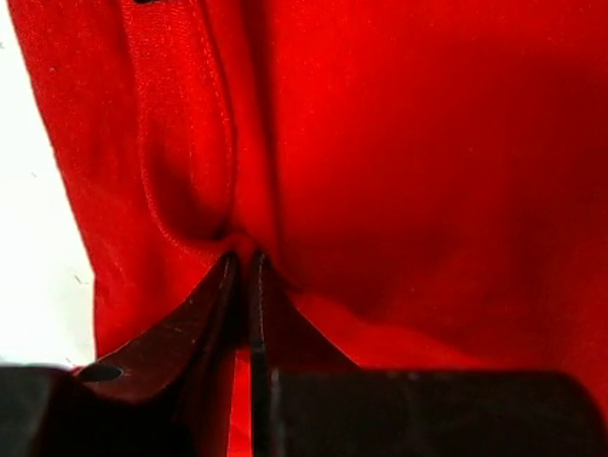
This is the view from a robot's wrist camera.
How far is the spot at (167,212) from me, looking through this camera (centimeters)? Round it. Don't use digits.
fourteen centimetres
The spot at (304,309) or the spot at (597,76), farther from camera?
the spot at (304,309)
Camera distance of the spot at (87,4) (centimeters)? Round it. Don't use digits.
twelve centimetres
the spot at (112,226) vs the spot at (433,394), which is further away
the spot at (112,226)
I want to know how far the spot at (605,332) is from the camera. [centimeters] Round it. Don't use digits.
eleven centimetres
